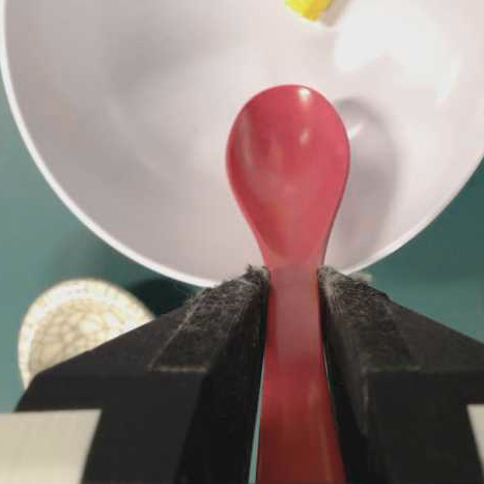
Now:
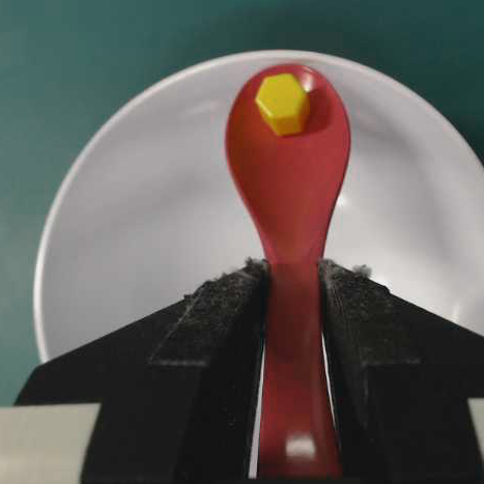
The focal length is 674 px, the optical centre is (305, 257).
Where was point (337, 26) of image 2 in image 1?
out of view
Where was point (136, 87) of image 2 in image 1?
out of view
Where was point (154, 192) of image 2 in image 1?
out of view
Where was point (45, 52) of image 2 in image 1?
out of view
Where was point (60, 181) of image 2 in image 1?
out of view
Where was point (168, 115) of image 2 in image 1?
out of view
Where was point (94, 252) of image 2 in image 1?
out of view
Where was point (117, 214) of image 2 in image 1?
out of view
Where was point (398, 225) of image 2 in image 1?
out of view
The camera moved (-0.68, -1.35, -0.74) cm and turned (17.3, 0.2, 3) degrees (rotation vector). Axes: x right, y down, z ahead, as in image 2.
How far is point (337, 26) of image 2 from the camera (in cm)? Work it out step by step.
Match in image 1: out of view, so can't triangulate
Estimated depth ≈ 28.3 cm
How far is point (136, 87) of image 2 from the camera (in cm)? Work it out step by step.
Match in image 1: out of view, so can't triangulate
Estimated depth ≈ 29.3 cm
